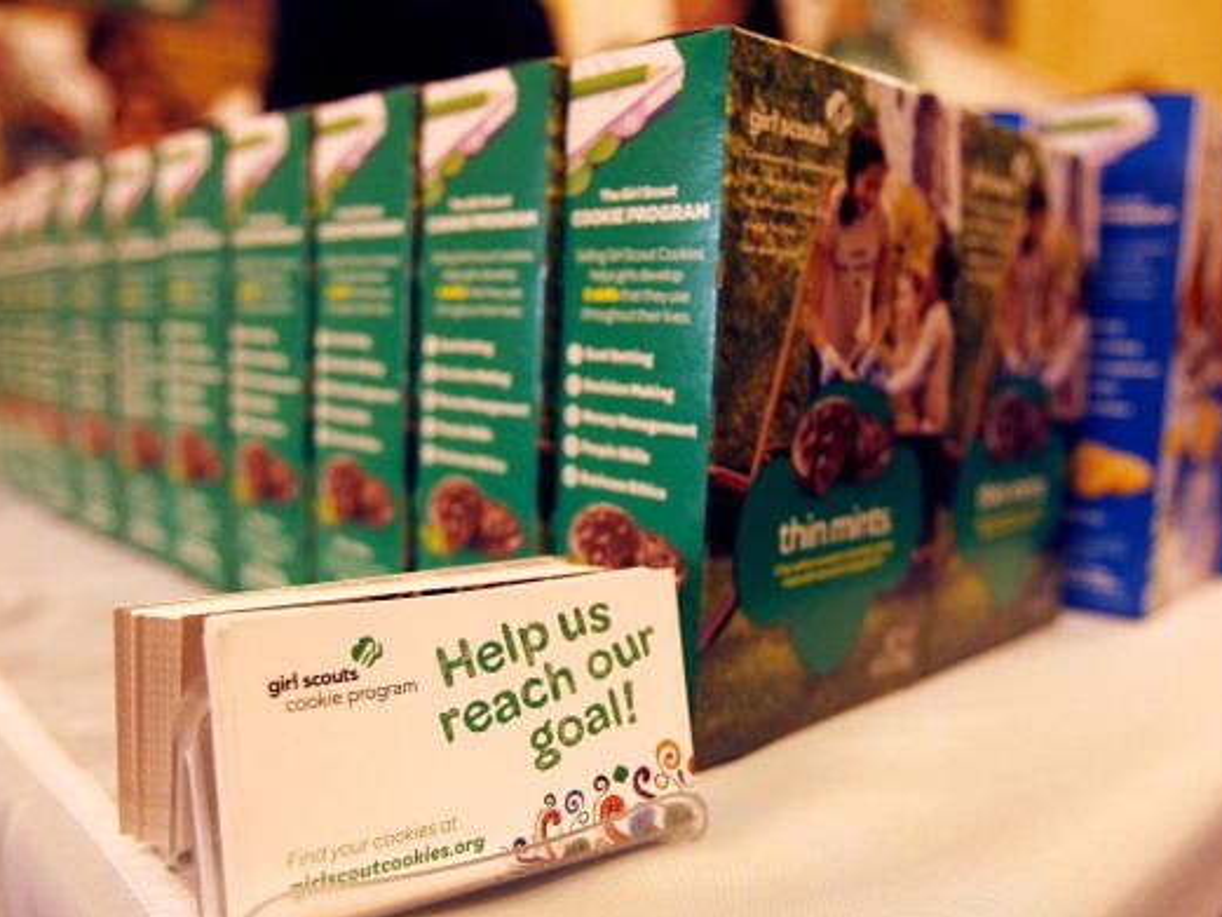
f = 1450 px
[request] How long is the stack of business cards at column 181, row 667 physically, in inches?
[reply] 3.2 inches.
[request] How long do you think the white card at column 432, row 732 is, in inches?
[reply] 3.3 inches.
